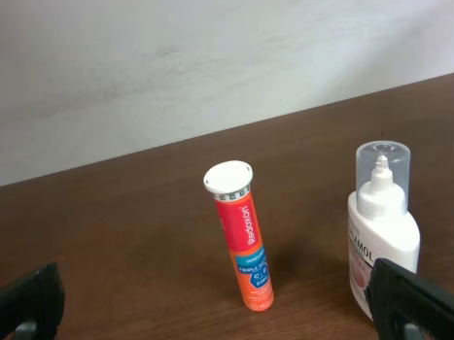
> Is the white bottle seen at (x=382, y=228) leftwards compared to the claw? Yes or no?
No
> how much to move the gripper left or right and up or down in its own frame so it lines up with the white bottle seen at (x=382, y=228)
Right: 10.5 centimetres, down: 5.1 centimetres
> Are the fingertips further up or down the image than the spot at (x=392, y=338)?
Up
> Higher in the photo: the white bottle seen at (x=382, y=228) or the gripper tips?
The white bottle seen at (x=382, y=228)
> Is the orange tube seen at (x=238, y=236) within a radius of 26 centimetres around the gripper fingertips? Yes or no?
Yes
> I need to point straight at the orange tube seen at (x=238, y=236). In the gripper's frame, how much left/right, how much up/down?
Right: 1.5 centimetres, down: 7.6 centimetres
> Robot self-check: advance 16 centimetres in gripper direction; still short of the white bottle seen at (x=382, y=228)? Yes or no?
No
